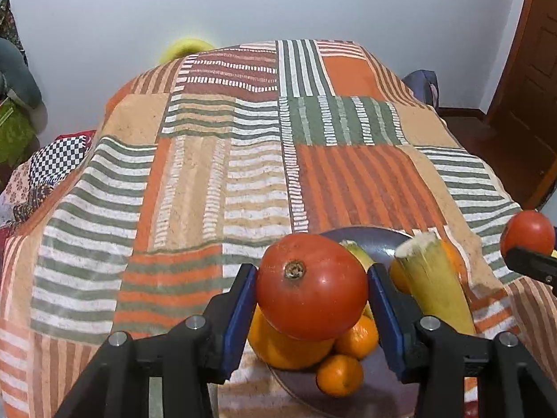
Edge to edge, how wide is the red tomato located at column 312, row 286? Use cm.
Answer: 4.6 cm.
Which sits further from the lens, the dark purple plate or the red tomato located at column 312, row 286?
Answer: The dark purple plate.
